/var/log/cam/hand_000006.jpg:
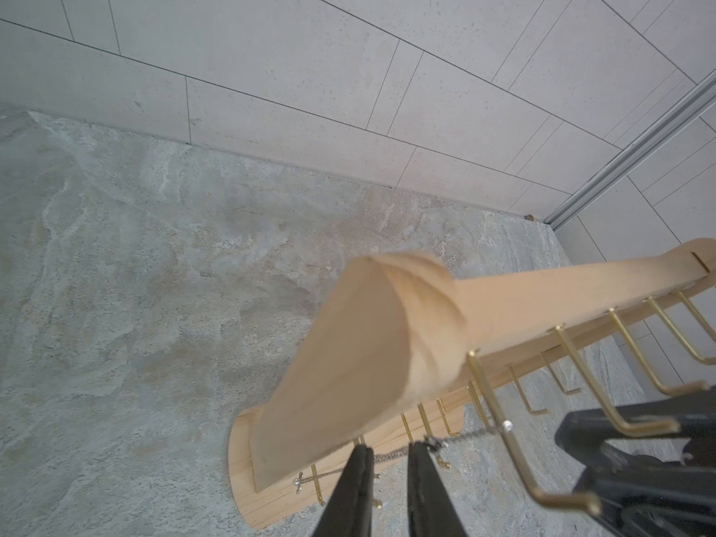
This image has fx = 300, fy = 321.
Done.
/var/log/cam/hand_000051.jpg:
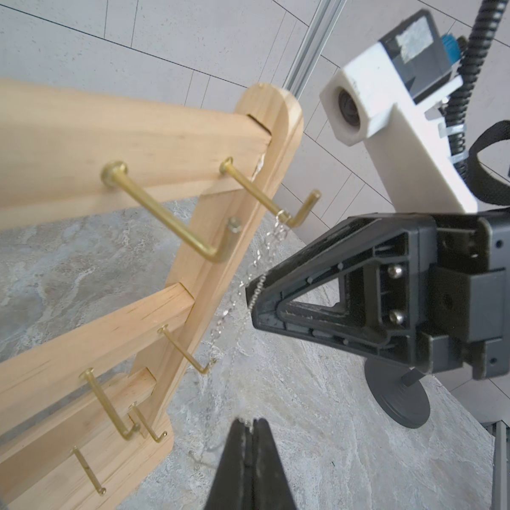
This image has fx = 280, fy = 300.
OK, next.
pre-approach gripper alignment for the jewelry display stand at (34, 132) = left 4.2 cm, up 8.5 cm
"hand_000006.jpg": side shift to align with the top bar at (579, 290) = right 6.0 cm
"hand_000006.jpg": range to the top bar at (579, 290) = 9.6 cm
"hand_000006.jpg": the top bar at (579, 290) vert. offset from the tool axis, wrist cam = up 4.2 cm
